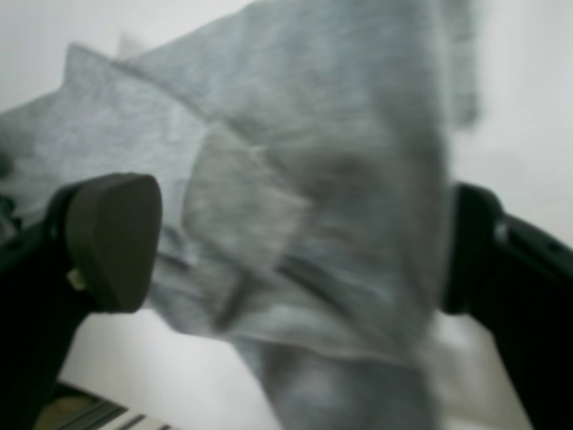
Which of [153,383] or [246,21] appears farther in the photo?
[153,383]

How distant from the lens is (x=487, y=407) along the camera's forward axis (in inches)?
5.09

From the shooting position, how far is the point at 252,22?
0.16 meters

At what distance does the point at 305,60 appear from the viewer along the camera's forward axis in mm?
146

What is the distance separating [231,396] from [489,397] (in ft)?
0.47

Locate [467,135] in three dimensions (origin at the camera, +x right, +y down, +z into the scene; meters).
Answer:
(0.064, -0.028, 0.116)

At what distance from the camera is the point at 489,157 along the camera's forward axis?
4.69 inches

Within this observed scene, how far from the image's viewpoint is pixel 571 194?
109 millimetres

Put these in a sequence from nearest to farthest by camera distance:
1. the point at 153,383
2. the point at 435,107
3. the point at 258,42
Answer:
the point at 435,107, the point at 258,42, the point at 153,383

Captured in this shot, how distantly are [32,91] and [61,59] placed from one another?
5.9 centimetres

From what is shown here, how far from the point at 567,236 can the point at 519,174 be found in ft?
0.09

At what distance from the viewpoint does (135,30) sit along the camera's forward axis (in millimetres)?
207

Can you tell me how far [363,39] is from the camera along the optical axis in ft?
0.44

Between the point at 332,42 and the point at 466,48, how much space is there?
53mm

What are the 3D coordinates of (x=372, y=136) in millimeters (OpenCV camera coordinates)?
(30, -27, 114)

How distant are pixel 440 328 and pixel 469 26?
0.11 metres

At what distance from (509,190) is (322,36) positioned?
3.96 inches

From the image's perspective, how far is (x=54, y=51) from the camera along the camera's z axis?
0.26 metres

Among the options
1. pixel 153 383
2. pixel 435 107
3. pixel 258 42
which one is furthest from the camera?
pixel 153 383

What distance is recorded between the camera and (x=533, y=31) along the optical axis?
4.28 inches

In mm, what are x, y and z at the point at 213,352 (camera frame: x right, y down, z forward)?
(-47, 87, 208)

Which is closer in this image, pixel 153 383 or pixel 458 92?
pixel 458 92
